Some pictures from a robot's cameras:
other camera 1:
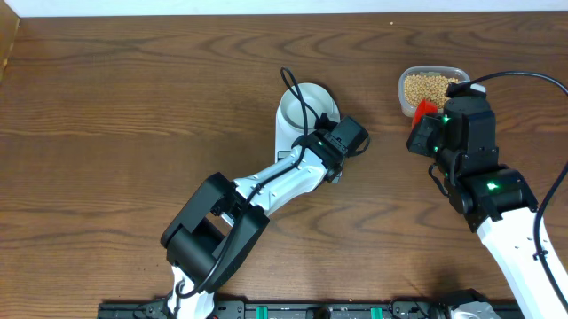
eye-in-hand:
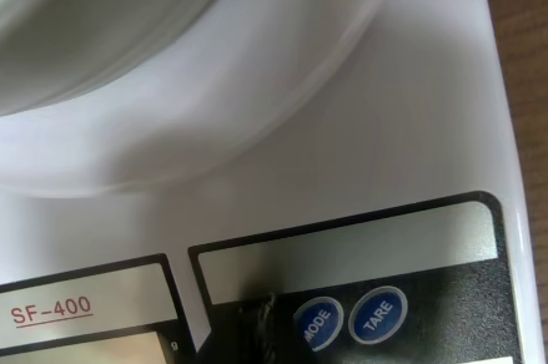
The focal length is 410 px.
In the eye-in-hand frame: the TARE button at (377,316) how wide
I'd put it at 1.5 cm.
